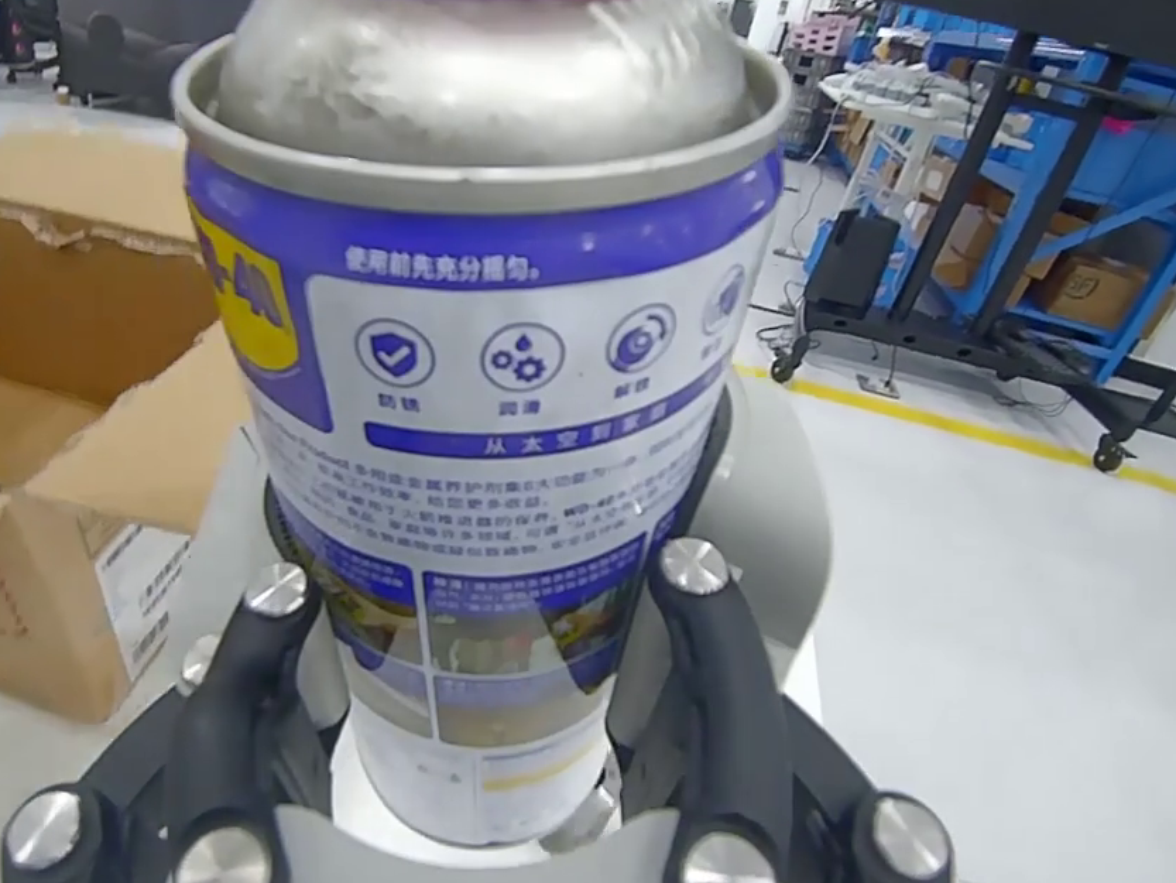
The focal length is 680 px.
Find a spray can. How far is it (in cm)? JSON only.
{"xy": [482, 167], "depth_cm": 5.4}
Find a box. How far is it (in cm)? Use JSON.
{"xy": [1097, 291], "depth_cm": 229.1}
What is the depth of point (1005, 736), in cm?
110.3
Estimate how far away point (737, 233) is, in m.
0.06
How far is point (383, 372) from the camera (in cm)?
6.4
